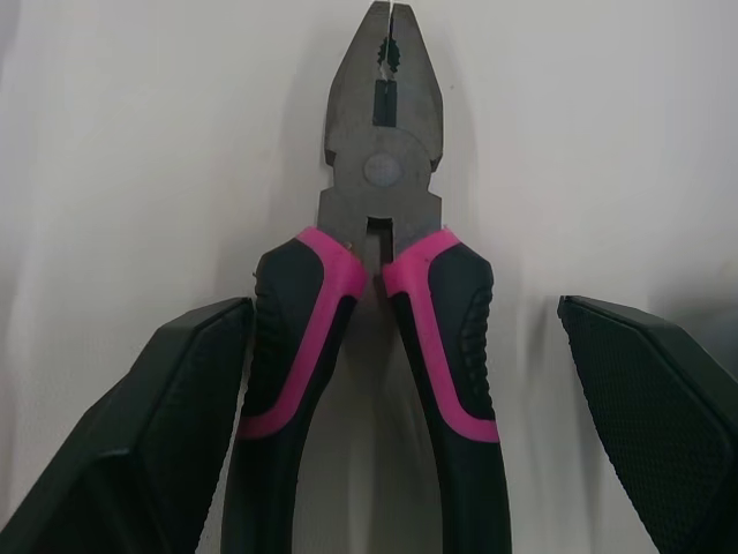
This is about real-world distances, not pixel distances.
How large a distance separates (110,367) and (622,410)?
0.101 metres

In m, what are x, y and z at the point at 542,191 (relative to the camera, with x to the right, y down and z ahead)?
(0.042, -0.021, 0.110)

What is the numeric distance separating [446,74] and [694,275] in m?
0.077

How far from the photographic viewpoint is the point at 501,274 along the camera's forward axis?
10.4 centimetres

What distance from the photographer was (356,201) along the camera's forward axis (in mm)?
94

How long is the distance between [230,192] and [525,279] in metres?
0.071

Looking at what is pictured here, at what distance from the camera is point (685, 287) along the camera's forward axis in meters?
0.105

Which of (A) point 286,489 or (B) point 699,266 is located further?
(B) point 699,266

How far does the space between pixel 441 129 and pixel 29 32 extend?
102 mm

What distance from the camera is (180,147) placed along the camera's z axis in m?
0.106

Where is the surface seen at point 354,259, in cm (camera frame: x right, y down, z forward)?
(-0.3, -0.4, 8.8)

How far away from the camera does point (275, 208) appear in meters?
0.103

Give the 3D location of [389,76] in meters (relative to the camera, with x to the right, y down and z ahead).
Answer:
(0.004, -0.044, 0.099)

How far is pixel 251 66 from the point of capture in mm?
110

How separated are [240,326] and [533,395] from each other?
6.4 centimetres

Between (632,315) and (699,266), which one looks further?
(699,266)

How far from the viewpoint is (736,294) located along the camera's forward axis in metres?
0.105

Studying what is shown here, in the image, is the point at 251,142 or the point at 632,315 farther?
the point at 251,142

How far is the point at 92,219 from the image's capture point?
4.00 inches

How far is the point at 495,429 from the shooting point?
8.1 cm

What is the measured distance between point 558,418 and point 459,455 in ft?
0.106
